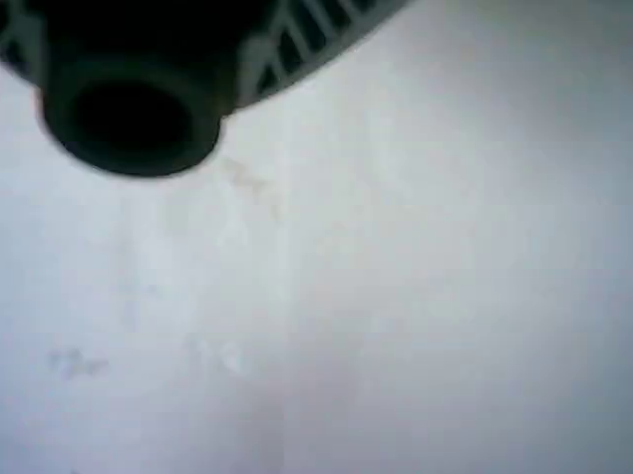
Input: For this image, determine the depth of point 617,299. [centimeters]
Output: 23.8 cm.
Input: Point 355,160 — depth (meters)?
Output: 0.214 m.
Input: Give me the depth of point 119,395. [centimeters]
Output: 22.9 cm.
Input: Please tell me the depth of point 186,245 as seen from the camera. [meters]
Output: 0.216 m.
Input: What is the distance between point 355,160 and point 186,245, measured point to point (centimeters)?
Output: 9.0 cm.
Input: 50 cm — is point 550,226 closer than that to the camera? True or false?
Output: True.
